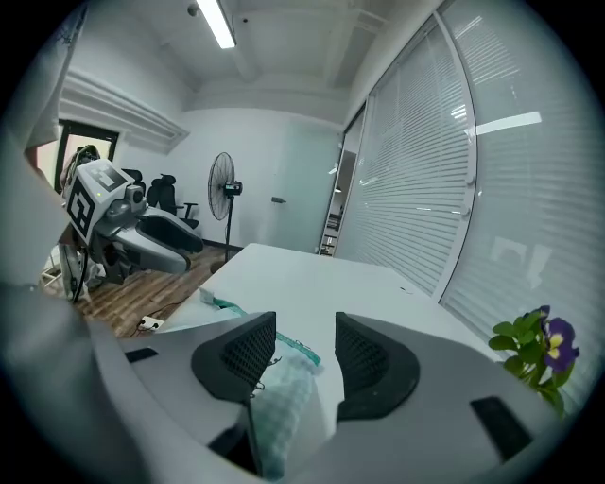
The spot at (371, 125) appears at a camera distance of 1.035 m.
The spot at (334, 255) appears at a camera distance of 1.466 m.
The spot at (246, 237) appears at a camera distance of 2.362 m.
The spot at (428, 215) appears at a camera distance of 0.441 m.
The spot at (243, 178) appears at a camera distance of 2.105 m.
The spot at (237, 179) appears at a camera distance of 2.104 m.
